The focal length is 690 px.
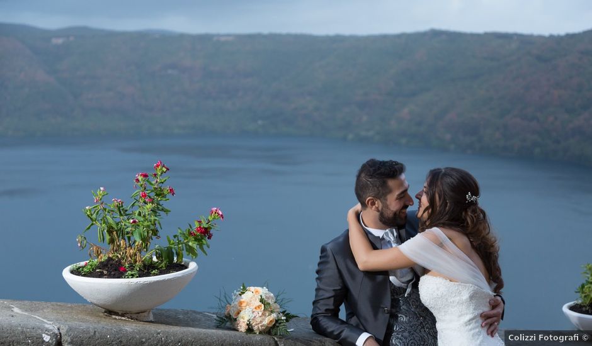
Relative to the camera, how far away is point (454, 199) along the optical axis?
2.30 m

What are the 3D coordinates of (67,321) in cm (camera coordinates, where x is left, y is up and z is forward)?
(72, -47, 218)

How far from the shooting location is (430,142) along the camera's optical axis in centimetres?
1242

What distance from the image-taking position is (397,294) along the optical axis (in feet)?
8.15

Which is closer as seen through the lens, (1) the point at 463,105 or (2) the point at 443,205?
(2) the point at 443,205

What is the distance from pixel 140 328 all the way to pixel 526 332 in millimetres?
2757

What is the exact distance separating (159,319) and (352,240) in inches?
32.9

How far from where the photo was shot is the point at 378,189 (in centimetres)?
243

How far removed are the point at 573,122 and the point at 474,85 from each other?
2.01 m

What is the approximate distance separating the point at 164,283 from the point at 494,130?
1046 cm

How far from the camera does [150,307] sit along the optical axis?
2432mm

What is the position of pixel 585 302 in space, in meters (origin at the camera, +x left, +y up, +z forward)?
(-1.70, -0.76, 4.07)

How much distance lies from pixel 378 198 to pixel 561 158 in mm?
9789

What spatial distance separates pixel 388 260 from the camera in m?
2.30

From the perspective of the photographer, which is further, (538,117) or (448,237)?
(538,117)

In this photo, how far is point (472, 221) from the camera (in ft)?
7.60

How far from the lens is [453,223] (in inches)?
91.9

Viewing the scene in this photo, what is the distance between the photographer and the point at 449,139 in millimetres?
12227

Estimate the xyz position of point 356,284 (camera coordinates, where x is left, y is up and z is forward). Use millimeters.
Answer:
(-216, -398, 2467)

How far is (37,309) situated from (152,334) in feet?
1.53
